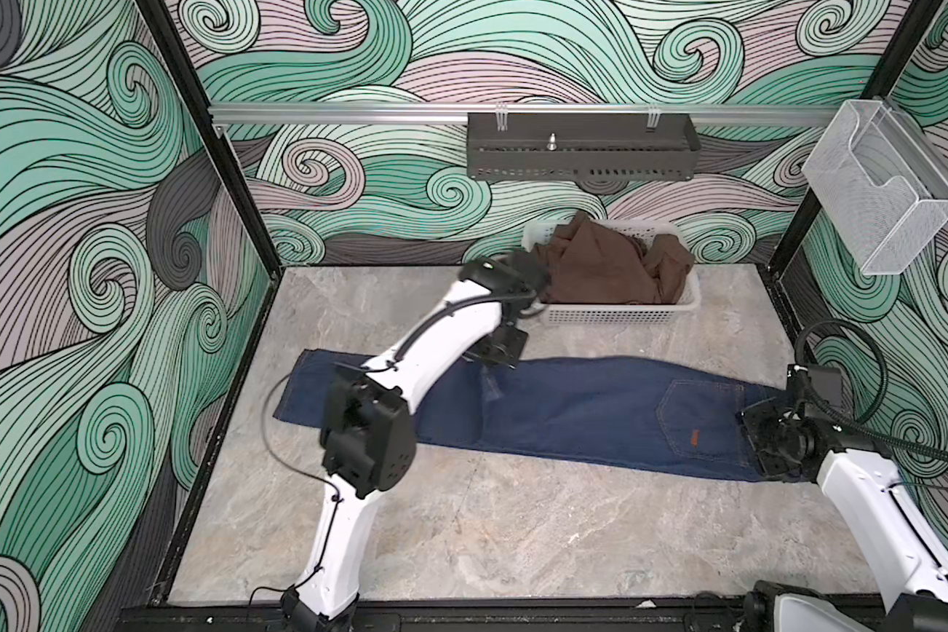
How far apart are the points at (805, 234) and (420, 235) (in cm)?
87.5
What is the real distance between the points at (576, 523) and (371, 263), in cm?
75.9
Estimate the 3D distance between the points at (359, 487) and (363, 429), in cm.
6.0
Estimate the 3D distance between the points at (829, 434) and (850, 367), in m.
0.555
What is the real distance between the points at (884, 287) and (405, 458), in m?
0.901
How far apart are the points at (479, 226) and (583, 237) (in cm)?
24.1
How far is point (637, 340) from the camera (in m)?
1.118
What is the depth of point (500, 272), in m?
0.667
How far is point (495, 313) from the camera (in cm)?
65.2
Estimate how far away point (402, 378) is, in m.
0.553
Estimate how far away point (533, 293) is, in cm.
76.1
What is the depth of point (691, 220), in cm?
121.6
